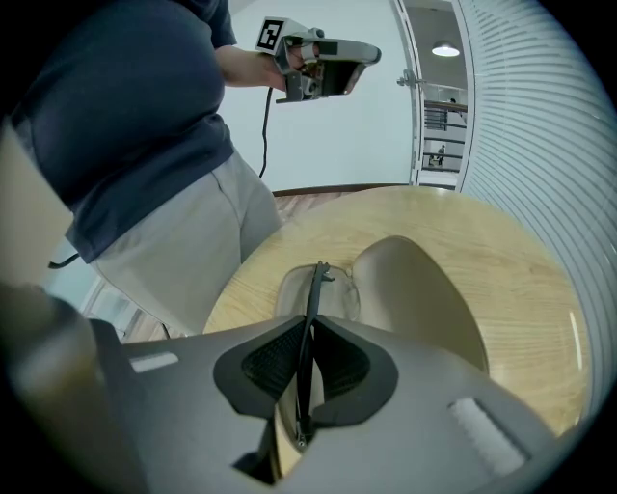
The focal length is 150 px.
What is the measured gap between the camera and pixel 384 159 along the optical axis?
131.8cm

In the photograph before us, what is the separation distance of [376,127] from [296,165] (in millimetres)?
994

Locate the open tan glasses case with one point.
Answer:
(415, 289)

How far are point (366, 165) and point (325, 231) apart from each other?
1.554 metres

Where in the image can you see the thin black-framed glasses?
[314, 282]

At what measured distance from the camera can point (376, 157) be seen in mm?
1333

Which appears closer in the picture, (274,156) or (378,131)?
(378,131)

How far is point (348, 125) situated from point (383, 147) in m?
0.413

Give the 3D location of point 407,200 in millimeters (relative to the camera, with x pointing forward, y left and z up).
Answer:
(255, -198, 91)

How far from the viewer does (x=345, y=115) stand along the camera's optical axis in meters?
1.128

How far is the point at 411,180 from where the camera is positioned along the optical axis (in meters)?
1.330

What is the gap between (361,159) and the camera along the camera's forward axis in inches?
55.20

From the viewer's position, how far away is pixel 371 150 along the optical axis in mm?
1301

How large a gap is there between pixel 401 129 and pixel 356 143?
0.477 m

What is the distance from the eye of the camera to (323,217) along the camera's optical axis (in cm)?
29.6

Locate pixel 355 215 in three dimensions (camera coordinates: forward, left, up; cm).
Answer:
(27.3, -8.9, 5.7)

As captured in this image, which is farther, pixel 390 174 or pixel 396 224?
pixel 390 174

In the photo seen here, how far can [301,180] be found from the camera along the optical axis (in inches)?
70.78

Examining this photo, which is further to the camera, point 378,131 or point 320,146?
point 320,146
